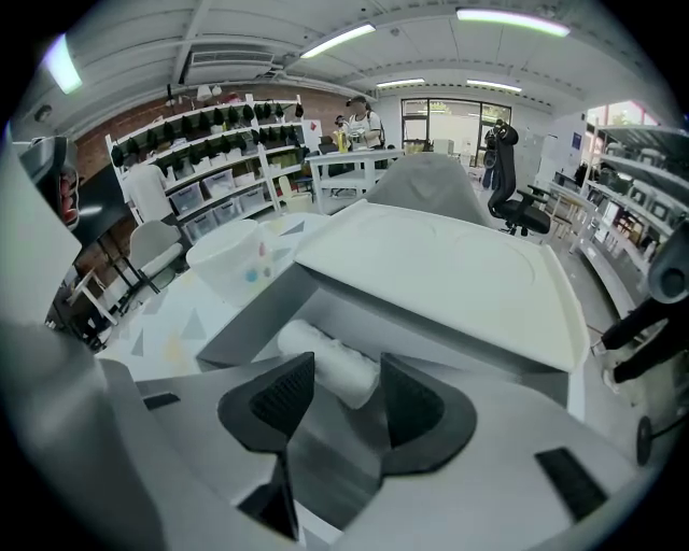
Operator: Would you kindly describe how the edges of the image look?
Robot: The view is strongly curved like a fisheye lens, with dark, rounded corners.
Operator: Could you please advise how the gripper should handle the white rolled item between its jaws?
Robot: Close the jaws gently around its middle so it isn't crushed, then lift it straight up.
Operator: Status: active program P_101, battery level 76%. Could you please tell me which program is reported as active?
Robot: P_101
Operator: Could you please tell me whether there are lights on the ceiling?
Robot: Yes, there are.
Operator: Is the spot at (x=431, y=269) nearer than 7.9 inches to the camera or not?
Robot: yep
